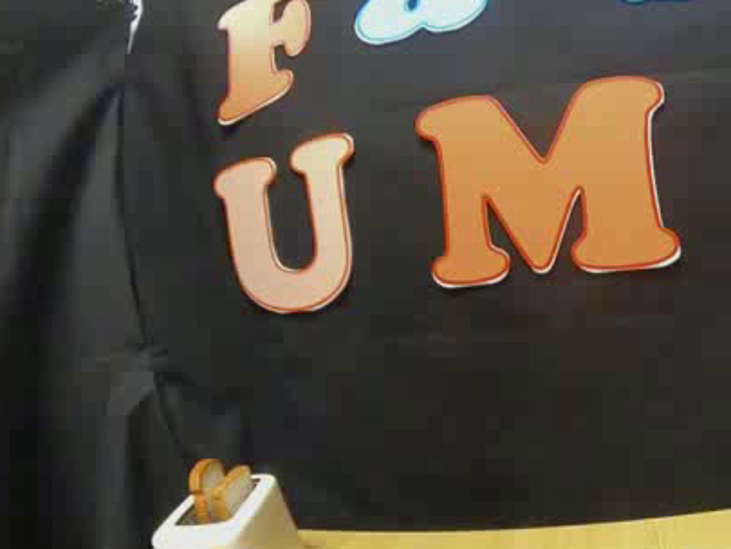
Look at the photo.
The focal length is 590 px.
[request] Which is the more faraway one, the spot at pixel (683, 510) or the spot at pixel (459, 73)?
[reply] spot at pixel (459, 73)
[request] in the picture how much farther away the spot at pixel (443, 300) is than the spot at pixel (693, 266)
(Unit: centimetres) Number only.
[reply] 18.3
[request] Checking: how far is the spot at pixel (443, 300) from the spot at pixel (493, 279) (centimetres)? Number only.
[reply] 8.9
